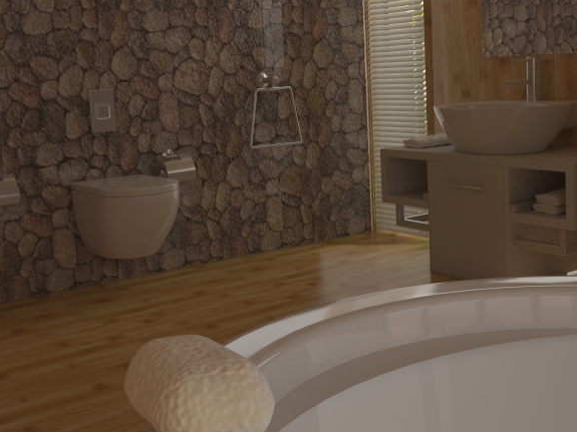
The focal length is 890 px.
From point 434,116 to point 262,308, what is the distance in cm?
161

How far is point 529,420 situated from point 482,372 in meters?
0.09

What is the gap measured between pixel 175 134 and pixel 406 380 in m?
3.40

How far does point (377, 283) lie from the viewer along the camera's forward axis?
4.05 metres

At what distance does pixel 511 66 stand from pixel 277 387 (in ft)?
11.6

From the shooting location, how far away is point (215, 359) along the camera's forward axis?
2.49ft

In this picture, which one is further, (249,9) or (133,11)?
(249,9)

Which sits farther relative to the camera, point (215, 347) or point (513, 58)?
point (513, 58)

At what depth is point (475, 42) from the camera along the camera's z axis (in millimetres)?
4420

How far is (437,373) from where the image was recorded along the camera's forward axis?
3.90 feet

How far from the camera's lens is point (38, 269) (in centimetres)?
410

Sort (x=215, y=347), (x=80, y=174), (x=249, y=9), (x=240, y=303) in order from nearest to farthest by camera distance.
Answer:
(x=215, y=347)
(x=240, y=303)
(x=80, y=174)
(x=249, y=9)

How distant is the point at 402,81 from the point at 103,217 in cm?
191

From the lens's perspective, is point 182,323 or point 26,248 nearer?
point 182,323

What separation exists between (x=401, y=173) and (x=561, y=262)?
0.89 metres

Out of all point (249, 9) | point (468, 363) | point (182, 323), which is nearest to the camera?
point (468, 363)

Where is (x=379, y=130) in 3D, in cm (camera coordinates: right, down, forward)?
(52, -49, 510)

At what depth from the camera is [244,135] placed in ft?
15.3

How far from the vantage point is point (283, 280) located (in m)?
4.20

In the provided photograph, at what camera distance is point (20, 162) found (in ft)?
13.1

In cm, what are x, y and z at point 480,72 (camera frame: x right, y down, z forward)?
(95, -71, 442)

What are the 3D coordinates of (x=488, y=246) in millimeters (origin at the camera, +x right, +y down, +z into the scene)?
(863, 129, 3870)

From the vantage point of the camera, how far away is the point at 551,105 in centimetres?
372
